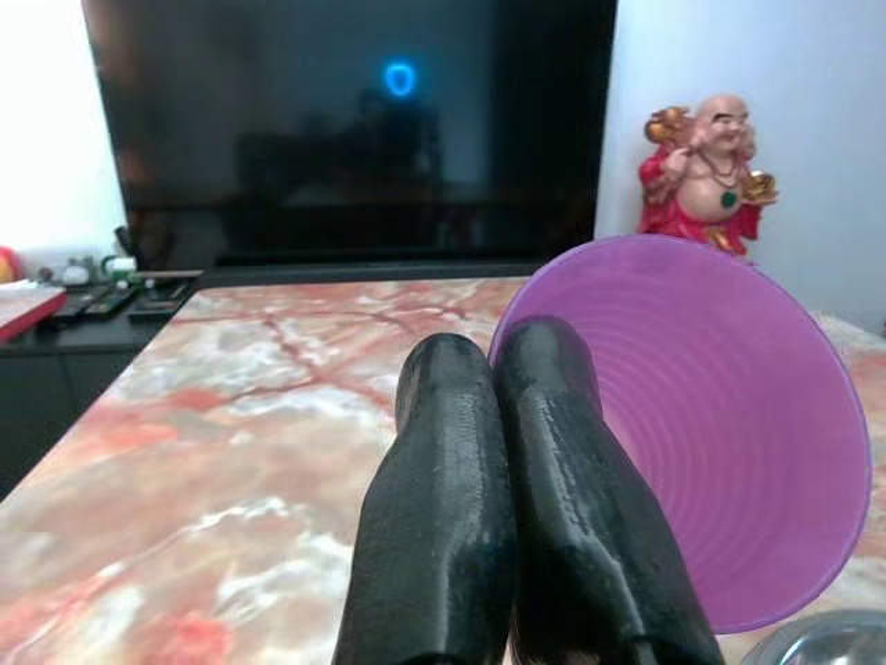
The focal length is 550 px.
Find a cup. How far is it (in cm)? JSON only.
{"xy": [720, 428], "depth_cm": 13.6}
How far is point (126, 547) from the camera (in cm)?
33.8
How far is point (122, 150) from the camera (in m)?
1.128
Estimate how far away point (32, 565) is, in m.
0.324
